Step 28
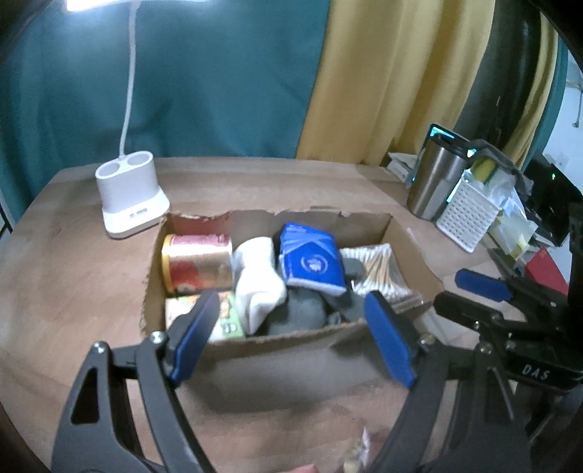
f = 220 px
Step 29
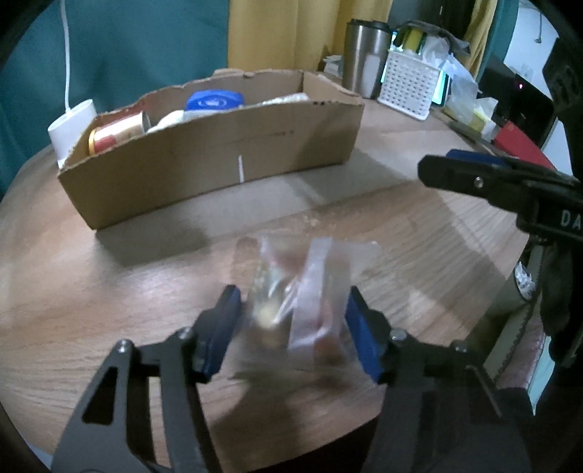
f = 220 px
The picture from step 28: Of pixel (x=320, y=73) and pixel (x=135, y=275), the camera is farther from pixel (x=320, y=73).
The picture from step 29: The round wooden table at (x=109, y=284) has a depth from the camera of five inches.
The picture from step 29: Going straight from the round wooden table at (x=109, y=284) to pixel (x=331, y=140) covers eight inches.
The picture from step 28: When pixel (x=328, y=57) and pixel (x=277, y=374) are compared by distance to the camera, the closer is pixel (x=277, y=374).
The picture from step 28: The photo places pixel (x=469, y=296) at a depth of ten inches.
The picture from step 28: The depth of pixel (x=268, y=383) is six inches.
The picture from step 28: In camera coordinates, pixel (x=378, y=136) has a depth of nineteen inches.
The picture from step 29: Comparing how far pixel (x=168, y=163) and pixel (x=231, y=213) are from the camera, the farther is pixel (x=231, y=213).
